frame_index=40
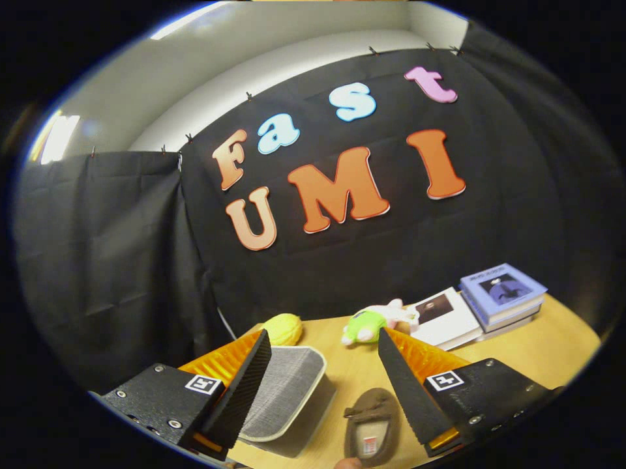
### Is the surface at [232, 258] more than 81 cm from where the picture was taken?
yes

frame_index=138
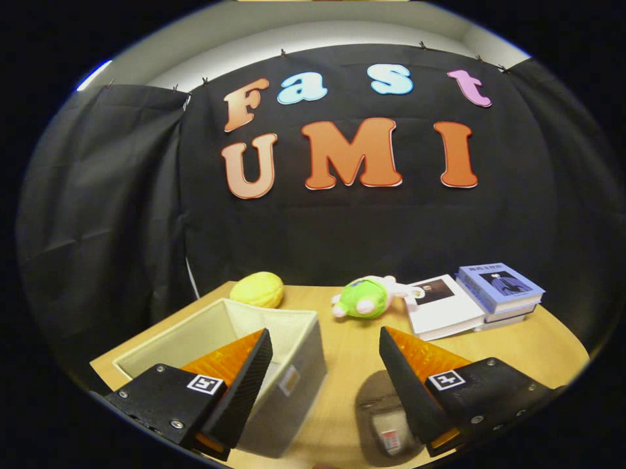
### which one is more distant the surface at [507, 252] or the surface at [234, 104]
That's the surface at [234, 104].

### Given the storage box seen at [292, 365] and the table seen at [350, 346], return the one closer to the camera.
The storage box, by the look of it.

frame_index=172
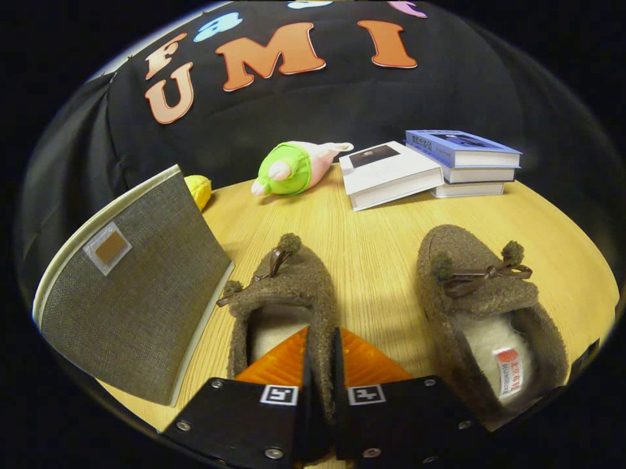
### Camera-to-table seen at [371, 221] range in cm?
Somewhere near 31.1 cm.

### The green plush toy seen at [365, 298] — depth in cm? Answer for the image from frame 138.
I'd estimate 44.4 cm.

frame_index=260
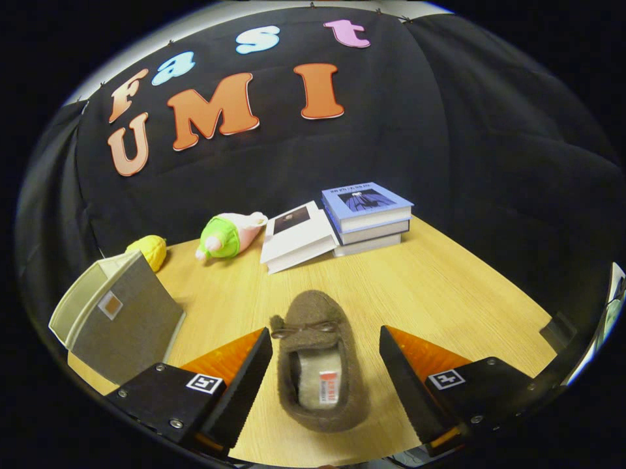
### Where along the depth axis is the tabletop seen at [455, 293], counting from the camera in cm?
The tabletop seen at [455, 293] sits about 27.2 cm away.

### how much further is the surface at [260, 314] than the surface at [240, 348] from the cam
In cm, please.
The surface at [260, 314] is 22.3 cm farther back.

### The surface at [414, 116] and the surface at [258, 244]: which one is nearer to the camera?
The surface at [258, 244] is nearer.

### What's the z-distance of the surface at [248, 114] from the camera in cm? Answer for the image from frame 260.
About 64.4 cm.

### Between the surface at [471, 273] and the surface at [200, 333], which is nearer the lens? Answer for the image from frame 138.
The surface at [200, 333], I think.

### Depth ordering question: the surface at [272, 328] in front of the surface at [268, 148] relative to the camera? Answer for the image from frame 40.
yes

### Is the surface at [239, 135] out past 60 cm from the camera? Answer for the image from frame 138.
yes

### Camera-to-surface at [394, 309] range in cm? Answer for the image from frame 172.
That's 18.0 cm.

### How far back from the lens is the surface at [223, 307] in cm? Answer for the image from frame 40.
Estimated at 115.1 cm.

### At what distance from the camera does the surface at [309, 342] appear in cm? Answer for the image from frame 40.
62.4 cm or so.

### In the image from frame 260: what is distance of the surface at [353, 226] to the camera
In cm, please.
42.0 cm.

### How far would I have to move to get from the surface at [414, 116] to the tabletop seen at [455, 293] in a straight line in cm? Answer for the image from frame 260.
approx 79.4 cm

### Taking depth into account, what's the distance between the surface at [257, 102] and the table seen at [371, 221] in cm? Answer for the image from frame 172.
Estimated: 62.7 cm.

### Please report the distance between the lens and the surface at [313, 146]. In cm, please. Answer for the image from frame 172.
40.2 cm, roughly.

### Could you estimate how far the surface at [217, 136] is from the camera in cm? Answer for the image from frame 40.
108.9 cm or so.

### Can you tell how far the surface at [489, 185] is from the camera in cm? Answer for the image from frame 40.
59.5 cm or so.

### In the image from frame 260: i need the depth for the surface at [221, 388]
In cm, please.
Depth: 6.1 cm.

